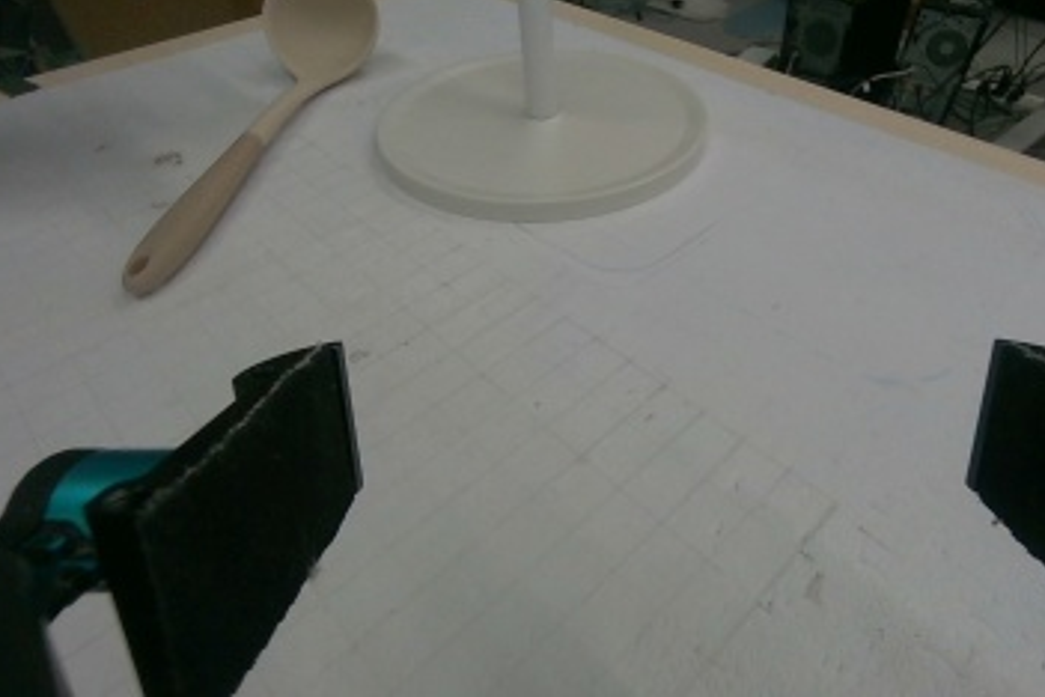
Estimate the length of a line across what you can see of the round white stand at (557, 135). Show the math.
Real size ≈ 19.7 cm
Edges: (379, 135), (704, 135)
Apparent size = 704 − 379 = 325 px
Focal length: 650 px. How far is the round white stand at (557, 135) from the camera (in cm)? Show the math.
Distance = focal length × real size / apparent size = 650 × 19.7 / 325 = 39.4 cm
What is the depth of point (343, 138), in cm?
41.6
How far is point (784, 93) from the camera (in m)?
0.456
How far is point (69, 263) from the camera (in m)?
0.326
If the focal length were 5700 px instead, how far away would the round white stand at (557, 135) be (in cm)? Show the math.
Distance = focal length × real size / apparent size = 5700 × 19.7 / 325 = 345.5 cm
